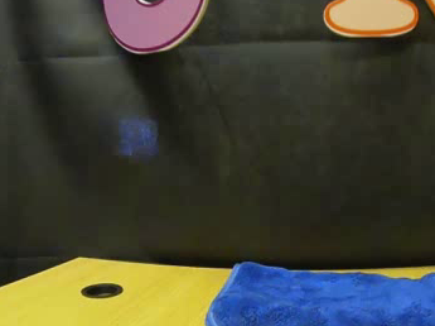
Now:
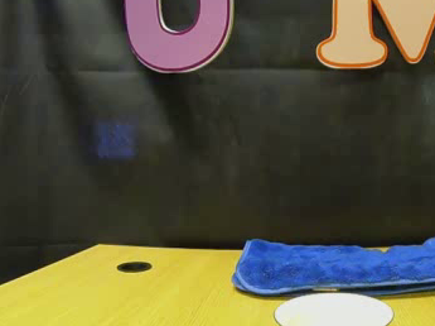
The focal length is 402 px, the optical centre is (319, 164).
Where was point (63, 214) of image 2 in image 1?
[37, 223]
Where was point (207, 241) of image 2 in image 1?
[201, 258]
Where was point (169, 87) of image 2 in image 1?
[149, 72]
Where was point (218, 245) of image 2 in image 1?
[214, 263]
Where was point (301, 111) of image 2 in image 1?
[309, 95]
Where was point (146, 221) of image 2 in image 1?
[130, 233]
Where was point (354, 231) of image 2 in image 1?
[380, 249]
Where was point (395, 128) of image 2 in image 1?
[432, 115]
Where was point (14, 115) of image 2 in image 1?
out of view
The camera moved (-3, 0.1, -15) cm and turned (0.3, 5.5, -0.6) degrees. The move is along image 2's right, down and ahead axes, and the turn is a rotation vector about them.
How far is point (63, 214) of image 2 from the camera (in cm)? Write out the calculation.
Match in image 1: (37, 223)
Lens distortion: too large to triangulate
Depth by eye ≈ 62.5 cm
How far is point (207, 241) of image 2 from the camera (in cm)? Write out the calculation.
Match in image 1: (201, 258)
Lens distortion: too large to triangulate
Depth by eye ≈ 66.0 cm
